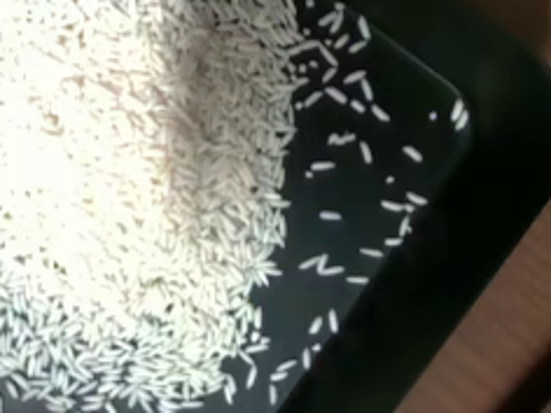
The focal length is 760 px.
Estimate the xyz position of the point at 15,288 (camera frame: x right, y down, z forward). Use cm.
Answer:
(-7.4, 2.3, 21.3)

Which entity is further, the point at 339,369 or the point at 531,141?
the point at 339,369

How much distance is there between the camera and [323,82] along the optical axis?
0.701 ft

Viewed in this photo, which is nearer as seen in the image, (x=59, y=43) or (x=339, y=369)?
(x=59, y=43)

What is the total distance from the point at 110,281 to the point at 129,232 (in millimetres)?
15

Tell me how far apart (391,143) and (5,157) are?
0.108 metres

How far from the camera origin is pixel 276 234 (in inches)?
8.62

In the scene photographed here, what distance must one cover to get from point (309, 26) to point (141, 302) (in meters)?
0.091

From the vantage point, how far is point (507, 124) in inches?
8.38

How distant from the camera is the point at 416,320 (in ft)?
0.696

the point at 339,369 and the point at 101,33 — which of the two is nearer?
the point at 101,33

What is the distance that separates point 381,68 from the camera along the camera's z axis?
215mm

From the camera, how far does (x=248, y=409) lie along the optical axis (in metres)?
0.227

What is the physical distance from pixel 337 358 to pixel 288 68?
85 mm

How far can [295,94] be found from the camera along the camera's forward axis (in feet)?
0.698

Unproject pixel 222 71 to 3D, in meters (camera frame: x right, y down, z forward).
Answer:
(-0.015, -0.037, 0.209)

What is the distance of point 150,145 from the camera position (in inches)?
8.25
